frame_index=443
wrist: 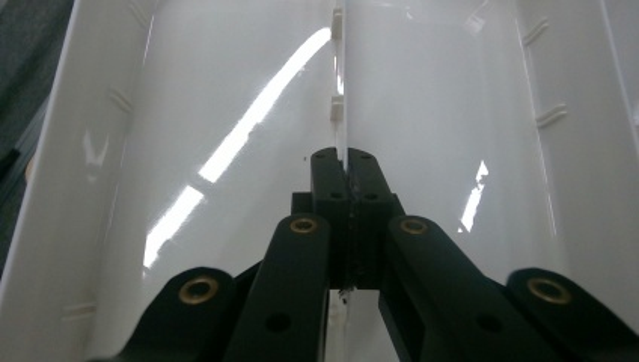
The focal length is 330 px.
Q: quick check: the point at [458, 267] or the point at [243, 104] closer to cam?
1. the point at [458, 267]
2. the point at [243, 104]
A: 1
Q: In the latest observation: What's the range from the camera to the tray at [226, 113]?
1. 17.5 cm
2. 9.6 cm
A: 1
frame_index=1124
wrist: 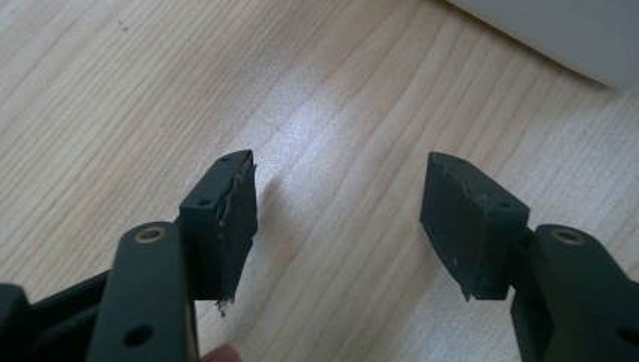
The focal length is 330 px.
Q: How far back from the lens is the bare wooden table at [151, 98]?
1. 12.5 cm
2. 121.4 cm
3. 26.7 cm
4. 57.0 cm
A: 1
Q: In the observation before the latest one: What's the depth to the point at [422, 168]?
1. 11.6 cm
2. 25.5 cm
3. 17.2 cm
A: 3
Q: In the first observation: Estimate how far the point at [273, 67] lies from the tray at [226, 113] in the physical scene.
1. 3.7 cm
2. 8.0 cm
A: 1
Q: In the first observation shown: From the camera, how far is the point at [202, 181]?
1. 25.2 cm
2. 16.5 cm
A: 2
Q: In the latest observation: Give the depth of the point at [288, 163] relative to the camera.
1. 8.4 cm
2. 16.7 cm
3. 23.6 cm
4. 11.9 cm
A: 4
